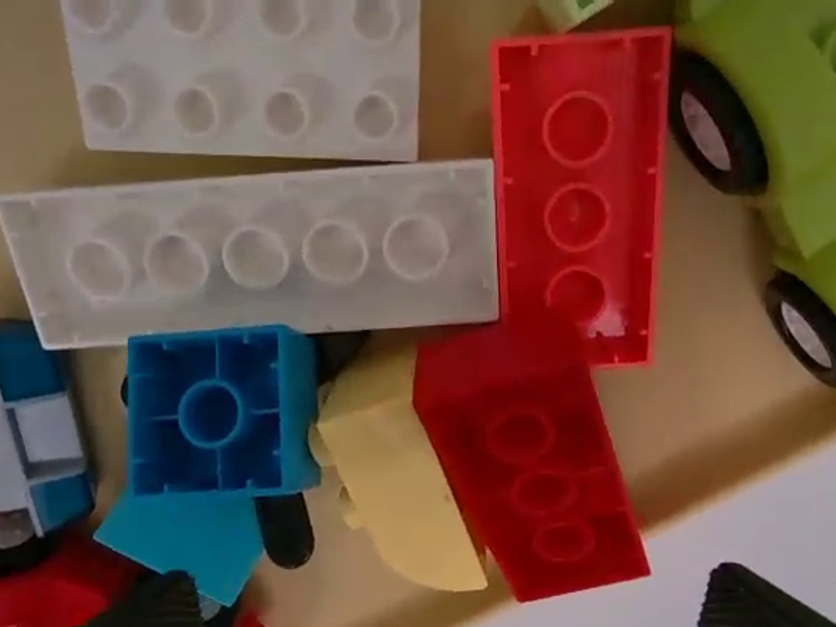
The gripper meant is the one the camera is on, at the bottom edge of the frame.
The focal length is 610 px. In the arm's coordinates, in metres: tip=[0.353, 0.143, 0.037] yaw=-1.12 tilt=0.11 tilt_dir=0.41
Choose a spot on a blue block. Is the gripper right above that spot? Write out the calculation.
Blue block: pixel (224, 407)
Spot straight below the gripper: (452, 503)
Offset right in the picture ~ -0.045 m
Offset up in the picture ~ 0.019 m
Picture right, in the arm's axes = (cos(yaw), sin(yaw)) = (cos(-1.12), sin(-1.12)) = (0.436, -0.900)
Picture up, in the arm's axes = (-sin(yaw), cos(yaw)) = (0.900, 0.436)
Move = offset right * picture right + offset up * picture up = -0.045 * (0.436, -0.900) + 0.019 * (0.900, 0.436) = (-0.003, 0.049) m
New position = tip + move = (0.353, 0.143) + (-0.003, 0.049) = (0.350, 0.192) m
Length of the move = sqrt((-0.003)**2 + 0.049**2) = 0.049 m
Lined up (within 0.02 m)? 0.049 >= 0.02, so no
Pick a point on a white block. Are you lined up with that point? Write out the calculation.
White block: pixel (185, 77)
Spot straight below the gripper: (452, 503)
Offset right in the picture ~ -0.050 m
Offset up in the picture ~ 0.081 m
Picture right, in the arm's axes = (cos(yaw), sin(yaw)) = (cos(-1.12), sin(-1.12)) = (0.436, -0.900)
Picture up, in the arm's axes = (-sin(yaw), cos(yaw)) = (0.900, 0.436)
Move = offset right * picture right + offset up * picture up = -0.050 * (0.436, -0.900) + 0.081 * (0.900, 0.436) = (0.051, 0.080) m
New position = tip + move = (0.353, 0.143) + (0.051, 0.080) = (0.404, 0.223) m
Length of the move = sqrt(0.051**2 + 0.080**2) = 0.095 m
Lined up (within 0.02 m)? 0.095 >= 0.02, so no
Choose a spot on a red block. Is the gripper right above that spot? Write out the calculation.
Red block: pixel (578, 97)
Spot straight below the gripper: (452, 503)
Offset right in the picture ~ 0.024 m
Offset up in the picture ~ 0.076 m
Picture right, in the arm's axes = (cos(yaw), sin(yaw)) = (cos(-1.12), sin(-1.12)) = (0.436, -0.900)
Picture up, in the arm's axes = (-sin(yaw), cos(yaw)) = (0.900, 0.436)
Move = offset right * picture right + offset up * picture up = 0.024 * (0.436, -0.900) + 0.076 * (0.900, 0.436) = (0.079, 0.012) m
New position = tip + move = (0.353, 0.143) + (0.079, 0.012) = (0.432, 0.155) m
Length of the move = sqrt(0.079**2 + 0.012**2) = 0.080 m
Lined up (within 0.02 m)? 0.080 >= 0.02, so no
